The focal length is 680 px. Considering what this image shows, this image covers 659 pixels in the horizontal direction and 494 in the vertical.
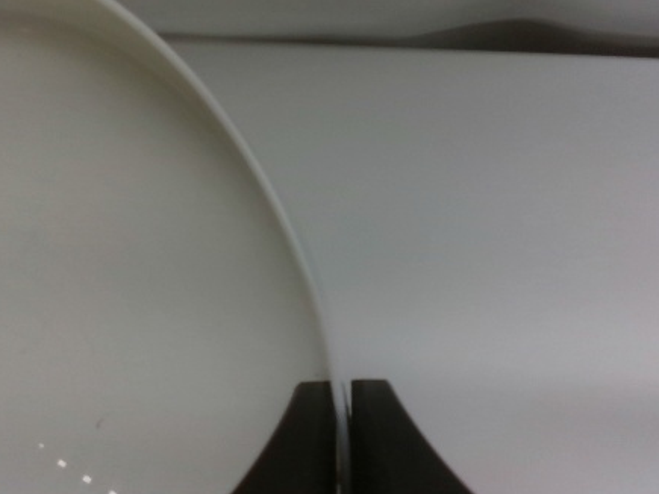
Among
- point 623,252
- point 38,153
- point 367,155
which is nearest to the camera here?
point 38,153

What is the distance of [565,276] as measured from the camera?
13.98 inches

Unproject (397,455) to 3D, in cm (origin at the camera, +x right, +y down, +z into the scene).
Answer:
(0.9, 2.7, 8.9)

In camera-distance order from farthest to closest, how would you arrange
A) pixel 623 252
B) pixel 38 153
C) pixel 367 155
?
1. pixel 367 155
2. pixel 623 252
3. pixel 38 153

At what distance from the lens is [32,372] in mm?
120

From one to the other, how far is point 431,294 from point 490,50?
5.92 inches

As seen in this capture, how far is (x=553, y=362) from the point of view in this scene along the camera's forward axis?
345mm

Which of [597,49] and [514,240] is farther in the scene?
[597,49]

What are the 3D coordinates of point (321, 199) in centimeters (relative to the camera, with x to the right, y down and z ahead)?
(-0.4, -2.6, 37.9)

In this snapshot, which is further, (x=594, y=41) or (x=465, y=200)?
(x=594, y=41)

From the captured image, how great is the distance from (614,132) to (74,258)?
0.327 m

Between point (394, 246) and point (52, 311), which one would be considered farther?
point (394, 246)

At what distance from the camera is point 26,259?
0.119 metres

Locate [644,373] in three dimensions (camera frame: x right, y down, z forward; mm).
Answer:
(154, 62, 340)

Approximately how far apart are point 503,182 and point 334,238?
9.6cm

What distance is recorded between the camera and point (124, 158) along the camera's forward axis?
118 millimetres

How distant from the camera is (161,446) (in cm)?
12.1

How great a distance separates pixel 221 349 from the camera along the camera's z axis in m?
0.120

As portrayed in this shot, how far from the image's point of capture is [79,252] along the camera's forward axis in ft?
0.390

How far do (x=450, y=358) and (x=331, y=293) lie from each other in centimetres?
7.1

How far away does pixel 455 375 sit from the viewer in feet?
1.144

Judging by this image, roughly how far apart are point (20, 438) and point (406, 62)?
323 millimetres

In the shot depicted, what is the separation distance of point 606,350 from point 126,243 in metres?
0.289
